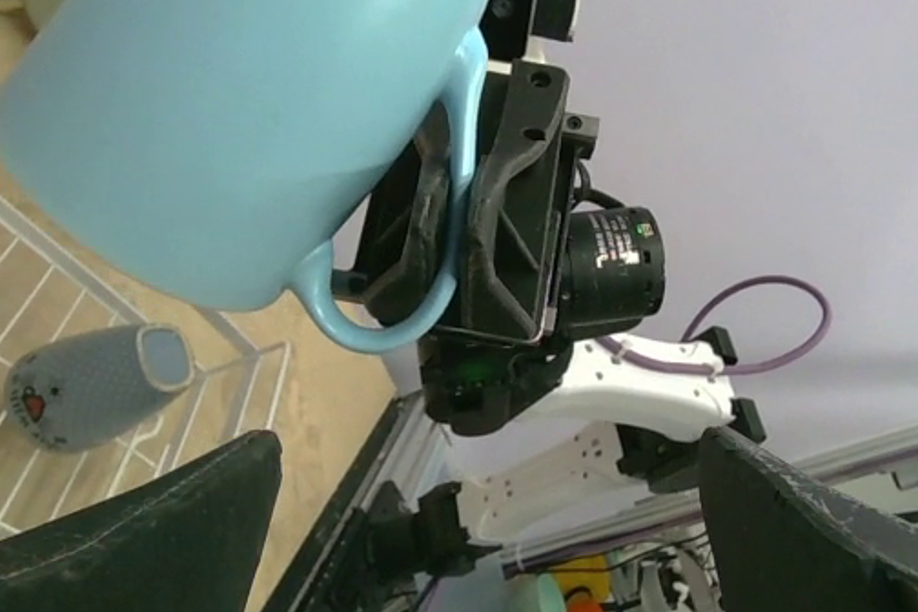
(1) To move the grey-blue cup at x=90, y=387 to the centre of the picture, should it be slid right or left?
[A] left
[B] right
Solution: B
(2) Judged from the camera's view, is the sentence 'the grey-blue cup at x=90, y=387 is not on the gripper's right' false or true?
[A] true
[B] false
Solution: A
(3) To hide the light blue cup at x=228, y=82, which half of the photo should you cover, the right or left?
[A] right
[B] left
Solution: B
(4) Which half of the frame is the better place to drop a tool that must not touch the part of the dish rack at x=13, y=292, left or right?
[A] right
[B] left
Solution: A
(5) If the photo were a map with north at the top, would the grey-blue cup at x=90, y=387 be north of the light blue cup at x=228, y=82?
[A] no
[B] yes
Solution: A
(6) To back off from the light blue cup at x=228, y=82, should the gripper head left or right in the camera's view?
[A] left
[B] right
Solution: B
